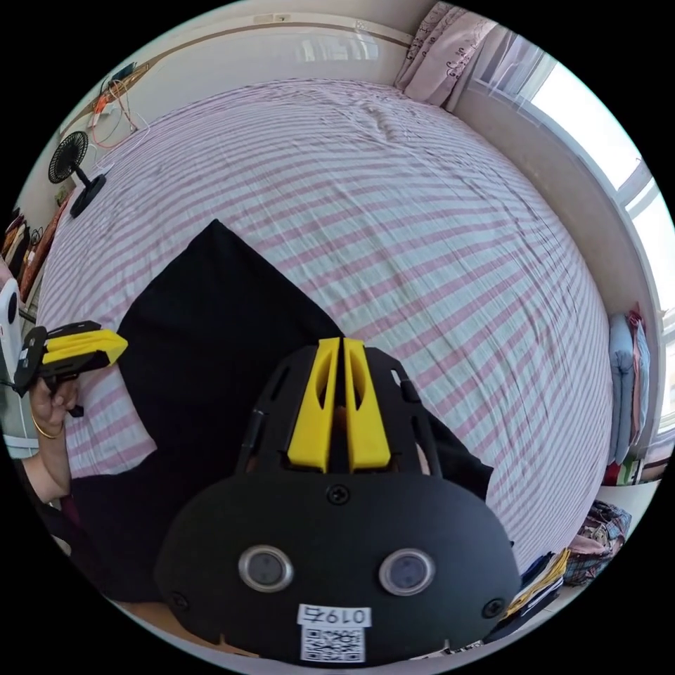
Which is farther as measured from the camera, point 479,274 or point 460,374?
point 479,274

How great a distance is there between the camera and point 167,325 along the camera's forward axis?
5.85 inches

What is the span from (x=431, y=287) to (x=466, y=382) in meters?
0.107

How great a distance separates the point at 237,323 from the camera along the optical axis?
161 millimetres

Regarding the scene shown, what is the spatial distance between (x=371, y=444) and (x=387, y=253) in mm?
197

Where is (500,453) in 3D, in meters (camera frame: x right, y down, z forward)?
(0.186, 0.128, 0.162)

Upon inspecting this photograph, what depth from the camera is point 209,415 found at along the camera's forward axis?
5.47 inches

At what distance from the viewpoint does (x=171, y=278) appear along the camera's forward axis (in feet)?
0.524

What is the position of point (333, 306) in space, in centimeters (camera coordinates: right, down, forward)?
(-0.7, -3.4, 18.2)

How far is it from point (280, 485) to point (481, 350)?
229 mm

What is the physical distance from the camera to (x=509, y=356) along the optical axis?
19.2 centimetres

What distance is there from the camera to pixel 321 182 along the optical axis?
0.704 feet

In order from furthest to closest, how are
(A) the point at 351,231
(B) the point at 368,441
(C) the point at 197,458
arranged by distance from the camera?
(A) the point at 351,231 > (C) the point at 197,458 > (B) the point at 368,441

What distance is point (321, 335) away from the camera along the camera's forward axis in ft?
0.555

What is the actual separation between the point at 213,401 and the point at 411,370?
0.588 ft

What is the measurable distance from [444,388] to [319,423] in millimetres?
153

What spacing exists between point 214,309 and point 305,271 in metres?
0.095

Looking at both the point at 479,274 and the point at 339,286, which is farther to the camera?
the point at 479,274

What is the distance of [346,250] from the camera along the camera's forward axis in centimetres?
19.6

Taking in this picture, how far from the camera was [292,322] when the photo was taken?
0.553 ft

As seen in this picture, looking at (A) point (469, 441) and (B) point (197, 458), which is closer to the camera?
(B) point (197, 458)

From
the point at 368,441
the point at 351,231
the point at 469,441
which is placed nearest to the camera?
the point at 368,441

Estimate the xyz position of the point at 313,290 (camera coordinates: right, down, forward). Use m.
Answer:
(-0.025, -0.050, 0.183)
